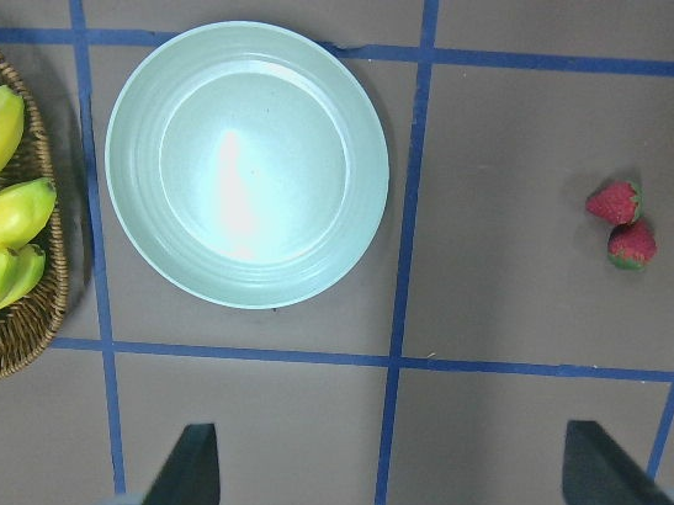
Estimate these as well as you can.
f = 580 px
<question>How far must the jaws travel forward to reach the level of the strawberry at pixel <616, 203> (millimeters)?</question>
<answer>263 millimeters</answer>
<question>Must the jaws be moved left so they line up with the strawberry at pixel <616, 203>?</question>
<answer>no</answer>
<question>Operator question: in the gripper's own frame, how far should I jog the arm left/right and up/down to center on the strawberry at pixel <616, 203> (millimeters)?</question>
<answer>170 millimeters to the right, 50 millimeters up</answer>
